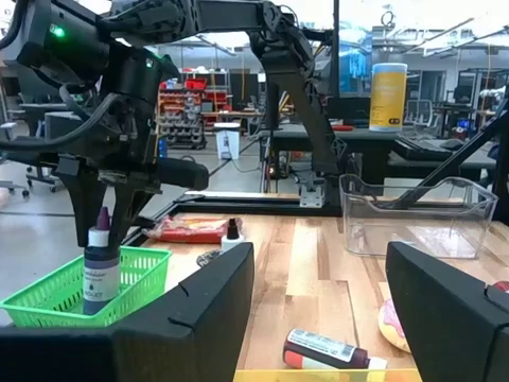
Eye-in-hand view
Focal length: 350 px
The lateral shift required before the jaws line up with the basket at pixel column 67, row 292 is 0.274 m left.
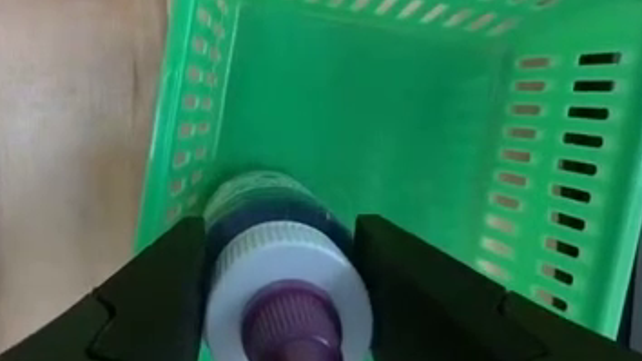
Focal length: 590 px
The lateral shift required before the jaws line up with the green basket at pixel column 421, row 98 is 0.048 m right.
